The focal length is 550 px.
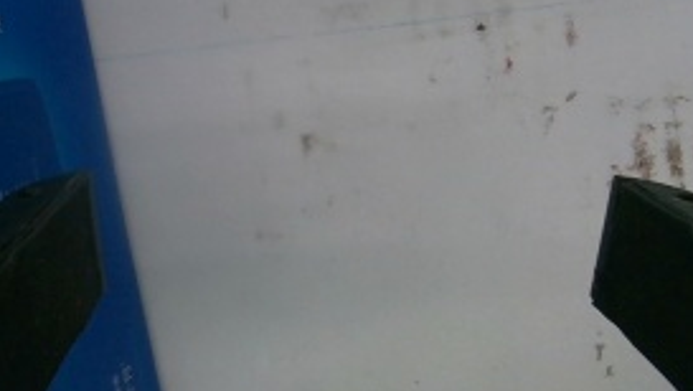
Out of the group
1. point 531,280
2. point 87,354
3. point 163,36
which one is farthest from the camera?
point 531,280

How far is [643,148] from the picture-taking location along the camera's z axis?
0.216m

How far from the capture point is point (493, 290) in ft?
0.754

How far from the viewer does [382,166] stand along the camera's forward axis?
21.6 cm

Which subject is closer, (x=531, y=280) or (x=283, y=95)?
(x=283, y=95)

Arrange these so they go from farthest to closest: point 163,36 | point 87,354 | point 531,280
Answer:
point 531,280, point 163,36, point 87,354

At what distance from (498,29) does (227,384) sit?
181mm

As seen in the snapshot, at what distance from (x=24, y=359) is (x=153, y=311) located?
0.548 feet

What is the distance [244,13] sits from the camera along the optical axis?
199 millimetres

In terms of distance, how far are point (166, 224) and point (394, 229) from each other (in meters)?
0.092

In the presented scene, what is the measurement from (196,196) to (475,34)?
124 mm

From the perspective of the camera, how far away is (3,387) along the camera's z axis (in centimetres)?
6.4

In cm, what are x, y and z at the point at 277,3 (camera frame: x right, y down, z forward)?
(-2.6, -7.1, 19.9)

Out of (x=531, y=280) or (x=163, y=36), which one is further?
(x=531, y=280)

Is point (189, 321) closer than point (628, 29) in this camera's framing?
No

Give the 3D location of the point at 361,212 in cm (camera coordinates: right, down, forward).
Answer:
(0.5, 0.6, 22.0)

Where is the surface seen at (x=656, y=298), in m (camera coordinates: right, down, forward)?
(0.046, 0.015, 0.088)

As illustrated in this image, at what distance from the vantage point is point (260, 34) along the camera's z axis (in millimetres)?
201

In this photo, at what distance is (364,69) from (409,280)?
86 millimetres

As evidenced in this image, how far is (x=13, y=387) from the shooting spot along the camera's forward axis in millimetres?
67

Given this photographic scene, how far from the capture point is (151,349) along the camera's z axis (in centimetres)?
23.0

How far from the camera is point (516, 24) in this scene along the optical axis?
20.3 centimetres

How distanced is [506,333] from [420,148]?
8.5 centimetres
